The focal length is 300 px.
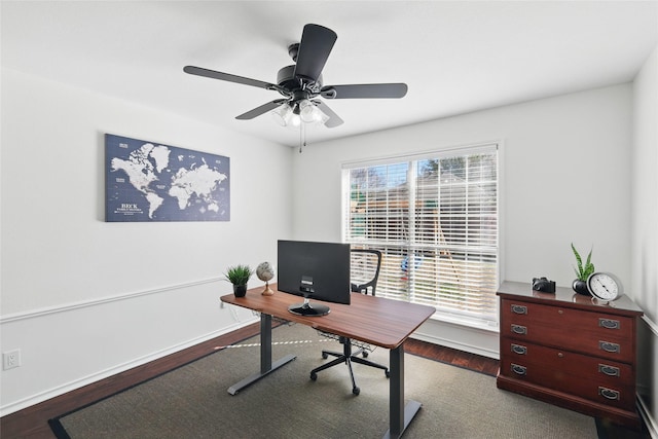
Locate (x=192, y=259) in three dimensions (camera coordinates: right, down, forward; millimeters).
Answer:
(-1478, 435, 3270)

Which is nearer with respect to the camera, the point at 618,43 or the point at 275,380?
the point at 618,43

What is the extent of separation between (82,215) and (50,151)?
1.73 ft

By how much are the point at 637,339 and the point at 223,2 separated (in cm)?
346

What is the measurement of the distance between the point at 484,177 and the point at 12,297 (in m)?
4.04

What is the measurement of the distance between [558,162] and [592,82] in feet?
2.09

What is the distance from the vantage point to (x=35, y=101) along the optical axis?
2236mm

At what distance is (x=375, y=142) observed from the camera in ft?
12.2

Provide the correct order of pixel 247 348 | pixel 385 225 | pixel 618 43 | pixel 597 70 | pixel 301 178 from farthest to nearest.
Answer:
pixel 301 178 > pixel 385 225 > pixel 247 348 > pixel 597 70 > pixel 618 43

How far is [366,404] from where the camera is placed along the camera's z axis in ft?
7.22

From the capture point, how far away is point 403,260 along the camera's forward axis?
3.56 m

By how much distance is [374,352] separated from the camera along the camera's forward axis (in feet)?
9.87

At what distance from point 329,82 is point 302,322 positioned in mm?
1783

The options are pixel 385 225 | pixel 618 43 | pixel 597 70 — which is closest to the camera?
pixel 618 43

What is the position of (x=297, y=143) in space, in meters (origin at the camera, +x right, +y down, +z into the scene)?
(-0.45, -1.09, 4.30)

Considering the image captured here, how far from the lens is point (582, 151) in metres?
2.51

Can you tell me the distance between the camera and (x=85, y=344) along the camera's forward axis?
8.16 feet

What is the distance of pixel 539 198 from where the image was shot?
8.86ft

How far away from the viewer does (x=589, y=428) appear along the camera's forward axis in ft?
6.36

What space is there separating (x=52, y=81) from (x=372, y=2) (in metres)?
2.47

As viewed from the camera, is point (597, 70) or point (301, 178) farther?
point (301, 178)

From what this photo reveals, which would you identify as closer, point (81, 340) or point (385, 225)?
point (81, 340)

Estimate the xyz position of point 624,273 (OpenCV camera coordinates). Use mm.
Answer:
(2314, 427, 2359)
